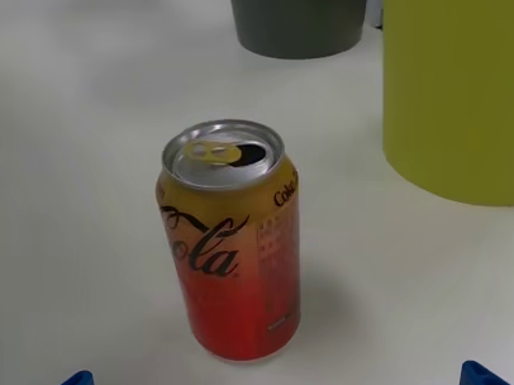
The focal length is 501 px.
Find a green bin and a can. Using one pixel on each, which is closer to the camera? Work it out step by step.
Green bin: pixel (486, 16), depth ≈ 28.9 cm
Can: pixel (234, 258), depth ≈ 22.5 cm
Comparison: 22.5 < 28.9
Closer to the camera: can
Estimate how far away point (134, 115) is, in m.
0.508
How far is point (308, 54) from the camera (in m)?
0.590
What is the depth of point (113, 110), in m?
0.515
